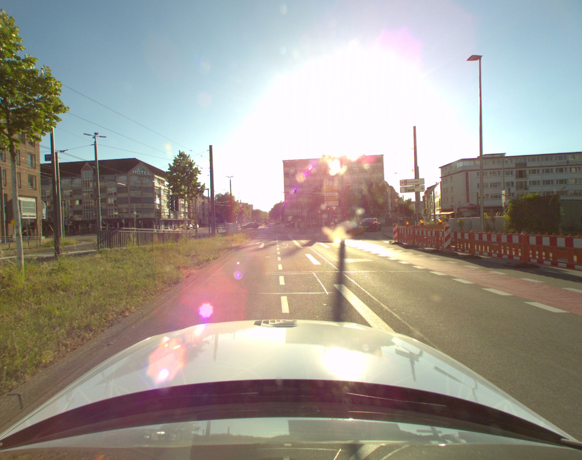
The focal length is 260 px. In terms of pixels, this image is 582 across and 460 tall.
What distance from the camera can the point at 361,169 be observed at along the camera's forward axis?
77136 mm

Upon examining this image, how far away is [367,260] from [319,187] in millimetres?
68936

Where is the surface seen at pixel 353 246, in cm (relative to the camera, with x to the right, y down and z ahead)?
(367, 97, 1579)

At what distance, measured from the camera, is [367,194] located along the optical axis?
71.3 m

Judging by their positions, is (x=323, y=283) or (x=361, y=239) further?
(x=361, y=239)

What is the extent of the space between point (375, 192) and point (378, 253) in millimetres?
61577

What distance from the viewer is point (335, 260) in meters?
10.5

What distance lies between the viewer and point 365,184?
77421mm

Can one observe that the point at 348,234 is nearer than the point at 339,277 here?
No

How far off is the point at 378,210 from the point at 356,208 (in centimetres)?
589

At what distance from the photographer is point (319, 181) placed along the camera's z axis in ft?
254

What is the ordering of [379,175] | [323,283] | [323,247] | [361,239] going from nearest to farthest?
[323,283]
[323,247]
[361,239]
[379,175]

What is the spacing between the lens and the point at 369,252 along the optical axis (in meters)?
13.1

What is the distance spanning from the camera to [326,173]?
255ft

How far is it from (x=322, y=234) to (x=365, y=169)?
54.5 metres

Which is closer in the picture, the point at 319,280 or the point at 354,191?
the point at 319,280

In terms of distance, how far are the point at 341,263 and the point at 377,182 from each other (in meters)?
65.9

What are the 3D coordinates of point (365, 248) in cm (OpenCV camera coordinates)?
(402, 100, 1466)

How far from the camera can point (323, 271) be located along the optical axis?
7882 millimetres

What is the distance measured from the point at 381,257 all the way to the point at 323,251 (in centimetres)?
294

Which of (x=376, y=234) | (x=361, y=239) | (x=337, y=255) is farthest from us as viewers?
(x=376, y=234)

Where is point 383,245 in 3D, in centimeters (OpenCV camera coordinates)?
(552, 92, 1615)

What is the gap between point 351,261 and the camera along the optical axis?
10176 mm
